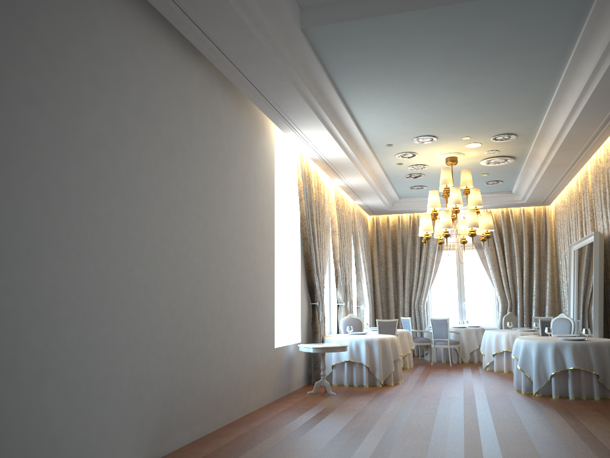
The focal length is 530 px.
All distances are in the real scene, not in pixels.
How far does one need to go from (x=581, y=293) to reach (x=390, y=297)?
5729 millimetres

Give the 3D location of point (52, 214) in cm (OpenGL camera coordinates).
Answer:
(-179, 10, -374)

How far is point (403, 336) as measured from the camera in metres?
12.0

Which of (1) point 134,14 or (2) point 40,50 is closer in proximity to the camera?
(2) point 40,50

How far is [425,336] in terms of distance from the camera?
13.9 meters

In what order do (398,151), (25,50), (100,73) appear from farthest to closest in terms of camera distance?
(398,151), (100,73), (25,50)

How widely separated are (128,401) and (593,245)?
7.98 metres

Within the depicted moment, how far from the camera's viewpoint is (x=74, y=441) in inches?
151

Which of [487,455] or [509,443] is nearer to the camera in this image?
[487,455]

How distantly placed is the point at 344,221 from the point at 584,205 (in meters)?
5.10

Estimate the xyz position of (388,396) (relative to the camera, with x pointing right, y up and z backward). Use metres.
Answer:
(1.29, -2.59, -8.18)

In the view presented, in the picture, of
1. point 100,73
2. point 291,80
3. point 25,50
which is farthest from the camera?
point 291,80

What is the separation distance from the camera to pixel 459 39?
5.92m

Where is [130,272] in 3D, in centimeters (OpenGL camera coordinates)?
(-152, -38, -459)

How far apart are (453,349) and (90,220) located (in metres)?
10.8

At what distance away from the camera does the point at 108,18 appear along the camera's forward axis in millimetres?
4471

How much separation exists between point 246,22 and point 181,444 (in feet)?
13.7

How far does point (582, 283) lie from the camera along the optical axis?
10.2 meters

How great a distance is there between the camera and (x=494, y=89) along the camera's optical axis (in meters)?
7.29

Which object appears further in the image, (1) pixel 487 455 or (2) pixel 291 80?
(2) pixel 291 80

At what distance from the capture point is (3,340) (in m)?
3.29

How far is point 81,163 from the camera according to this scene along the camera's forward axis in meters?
4.06

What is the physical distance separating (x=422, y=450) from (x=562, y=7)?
458cm
